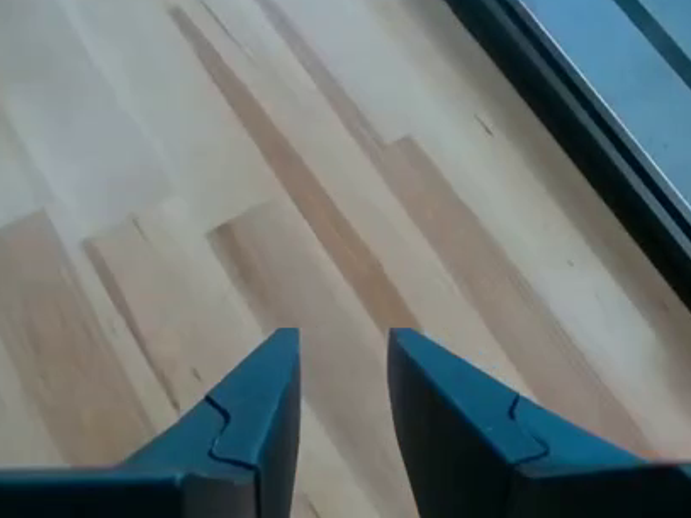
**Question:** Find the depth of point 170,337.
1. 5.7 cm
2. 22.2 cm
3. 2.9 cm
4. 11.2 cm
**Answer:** 2.

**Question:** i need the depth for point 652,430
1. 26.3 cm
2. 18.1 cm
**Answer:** 1.

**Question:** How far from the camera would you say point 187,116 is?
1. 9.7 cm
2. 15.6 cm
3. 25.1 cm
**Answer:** 3.

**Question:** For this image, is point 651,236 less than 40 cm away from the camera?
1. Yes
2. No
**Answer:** 1.

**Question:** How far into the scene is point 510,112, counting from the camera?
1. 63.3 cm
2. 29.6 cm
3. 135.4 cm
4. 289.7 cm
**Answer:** 2.

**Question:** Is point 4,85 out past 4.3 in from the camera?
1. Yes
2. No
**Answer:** 1.

